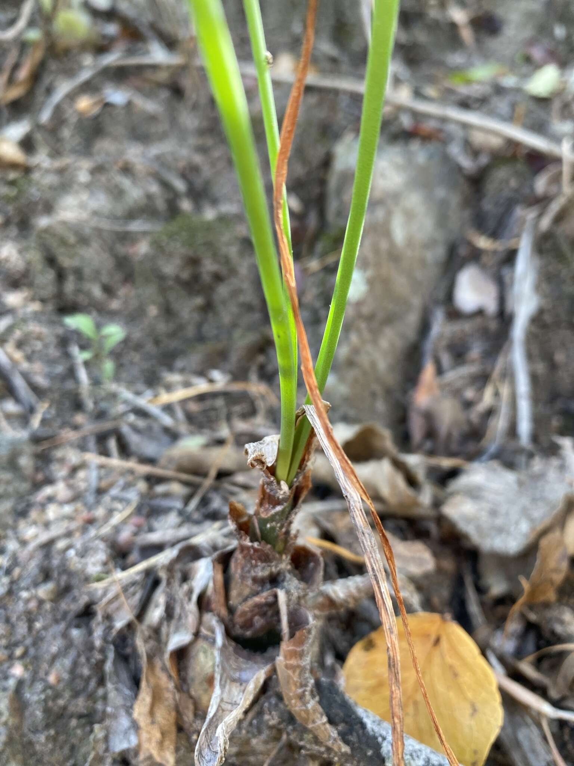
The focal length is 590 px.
Let's figure out how wide the rock at column 392, row 269 is.
Answer: About 5 centimetres.
Depth-wise, which is further back, the rock at column 392, row 269 or the small green seedling?
Answer: The rock.
What's the camera depth reading for the shriveled brown leaf at column 303, row 682?
Answer: About 13 centimetres.
